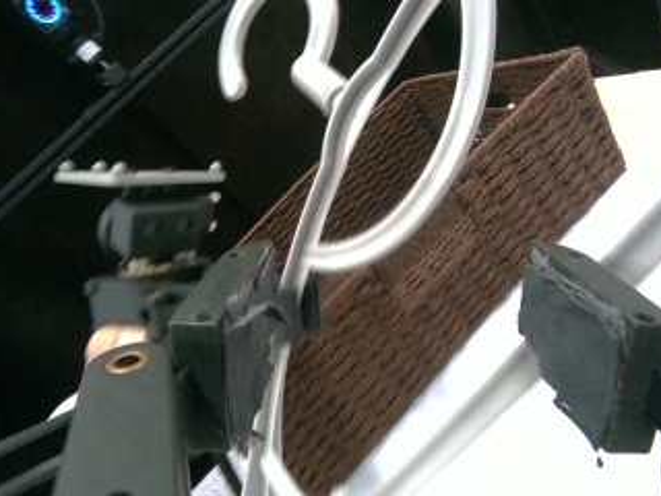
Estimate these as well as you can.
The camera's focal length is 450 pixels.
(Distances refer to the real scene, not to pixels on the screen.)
Distance from pixel (263,122) to pixel (540,118)? Approx. 97.1 cm
Pixel (27,147) or pixel (414,122), which one's closer? Pixel (414,122)
what is distance between pixel (531,459) and pixel (27,147) Approx. 115.9 cm
Depth of pixel (540,118) from the viewer? Approx. 32.1 cm
Could you figure out which of pixel (531,459) and pixel (52,358) is farther away? Pixel (52,358)
